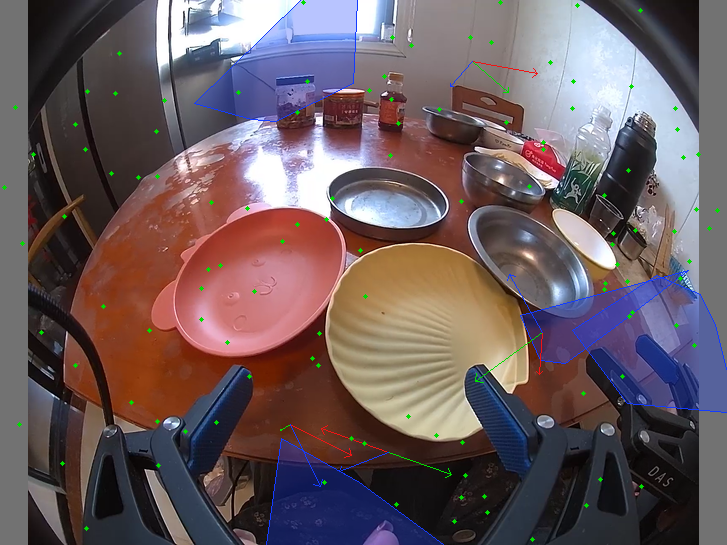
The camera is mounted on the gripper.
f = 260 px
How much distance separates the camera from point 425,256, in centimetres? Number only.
20.7

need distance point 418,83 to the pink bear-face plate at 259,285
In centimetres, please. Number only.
145.2

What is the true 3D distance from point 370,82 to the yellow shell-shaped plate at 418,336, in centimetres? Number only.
142.5

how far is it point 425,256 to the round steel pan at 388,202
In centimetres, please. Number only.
12.0

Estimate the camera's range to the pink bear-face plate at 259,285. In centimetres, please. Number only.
20.1

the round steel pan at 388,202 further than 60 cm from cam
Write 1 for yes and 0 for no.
0

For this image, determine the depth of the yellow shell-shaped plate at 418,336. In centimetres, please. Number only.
18.1

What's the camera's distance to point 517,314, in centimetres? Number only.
16.9

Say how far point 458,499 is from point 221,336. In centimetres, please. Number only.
31.0

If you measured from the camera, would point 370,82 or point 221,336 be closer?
point 221,336

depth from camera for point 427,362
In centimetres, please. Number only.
16.7

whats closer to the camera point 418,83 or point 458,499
point 458,499

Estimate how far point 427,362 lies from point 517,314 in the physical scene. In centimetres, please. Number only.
8.0

